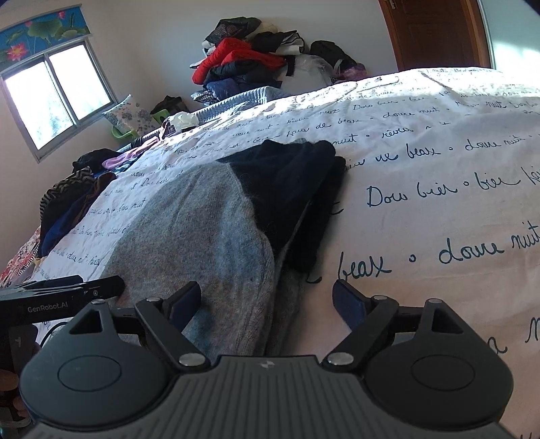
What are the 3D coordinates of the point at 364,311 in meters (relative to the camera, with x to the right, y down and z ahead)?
(0.038, 0.034, 0.091)

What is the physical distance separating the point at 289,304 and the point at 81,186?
755 millimetres

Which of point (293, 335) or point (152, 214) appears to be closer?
point (293, 335)

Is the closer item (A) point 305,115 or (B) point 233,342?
(B) point 233,342

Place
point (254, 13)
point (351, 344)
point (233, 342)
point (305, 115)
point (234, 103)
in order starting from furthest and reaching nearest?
point (254, 13), point (234, 103), point (305, 115), point (233, 342), point (351, 344)

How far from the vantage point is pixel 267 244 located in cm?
14.6

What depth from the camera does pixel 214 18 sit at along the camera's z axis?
5.944 ft

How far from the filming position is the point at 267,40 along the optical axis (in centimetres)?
154.9

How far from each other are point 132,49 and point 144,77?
41.8 centimetres

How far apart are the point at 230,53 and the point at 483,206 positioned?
1804 mm

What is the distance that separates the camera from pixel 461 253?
0.13 m

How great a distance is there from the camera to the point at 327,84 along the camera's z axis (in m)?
1.67

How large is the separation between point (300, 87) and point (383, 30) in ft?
3.41

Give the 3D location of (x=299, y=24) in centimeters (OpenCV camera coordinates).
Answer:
(28.7, -179.4, 171.6)

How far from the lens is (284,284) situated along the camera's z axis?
15.6 cm

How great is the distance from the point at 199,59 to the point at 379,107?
8.349 ft

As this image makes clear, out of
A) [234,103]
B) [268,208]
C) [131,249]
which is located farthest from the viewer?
[234,103]

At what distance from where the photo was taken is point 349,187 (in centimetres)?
22.1

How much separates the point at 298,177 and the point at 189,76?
9.171 ft

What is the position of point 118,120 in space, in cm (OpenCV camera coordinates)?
(-137.5, -97.8, 191.1)

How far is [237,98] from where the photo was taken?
3.106 feet

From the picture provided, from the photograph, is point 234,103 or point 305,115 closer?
point 305,115

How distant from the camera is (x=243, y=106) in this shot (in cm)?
87.1
